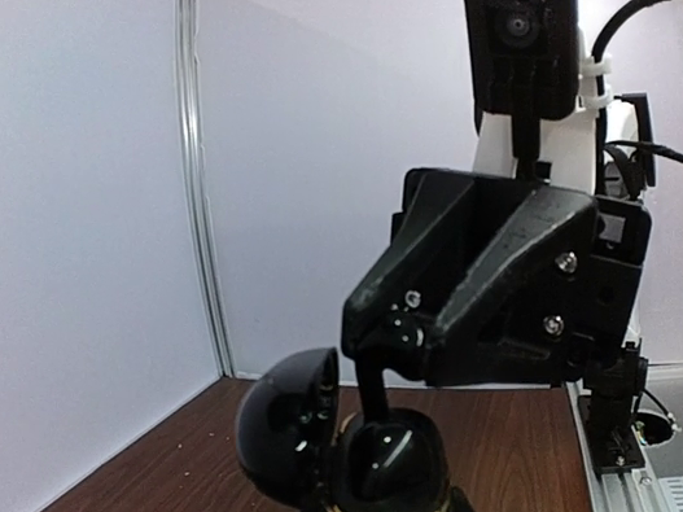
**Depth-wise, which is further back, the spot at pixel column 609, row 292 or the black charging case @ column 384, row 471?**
The spot at pixel column 609, row 292 is further away.

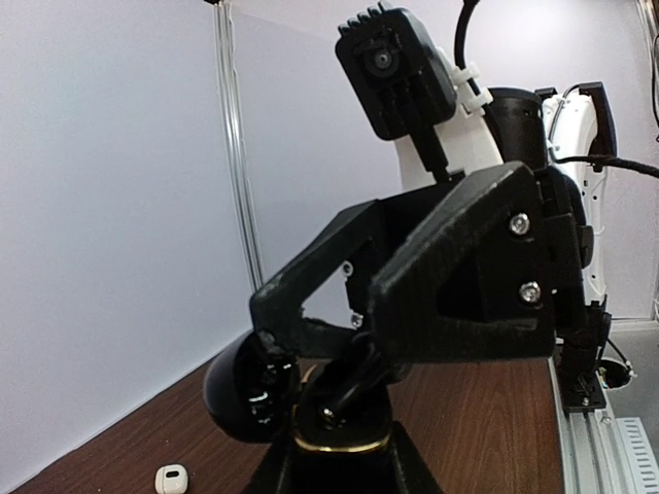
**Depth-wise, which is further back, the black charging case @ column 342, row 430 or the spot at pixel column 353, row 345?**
The spot at pixel column 353, row 345 is further away.

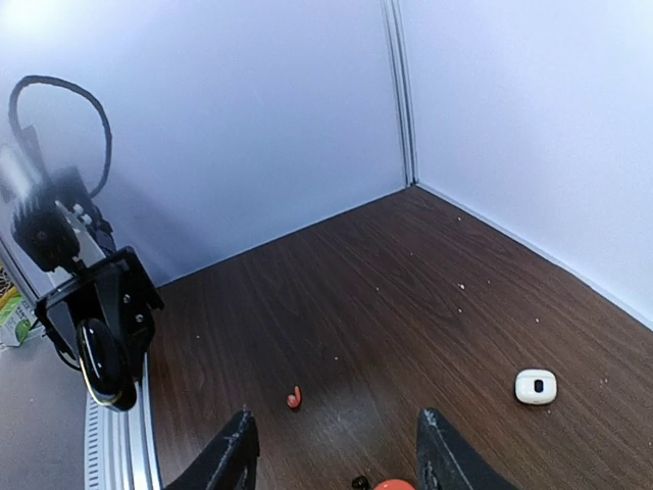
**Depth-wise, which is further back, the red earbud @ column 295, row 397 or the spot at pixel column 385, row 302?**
The spot at pixel column 385, row 302 is further away.

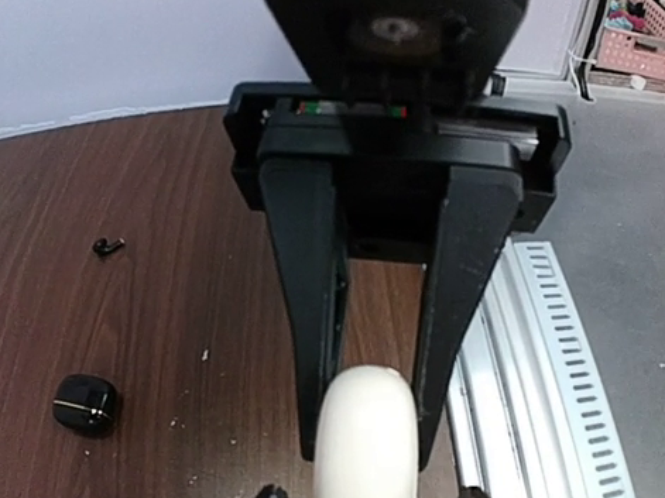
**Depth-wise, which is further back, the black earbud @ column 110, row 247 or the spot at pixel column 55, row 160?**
The spot at pixel column 55, row 160 is further away.

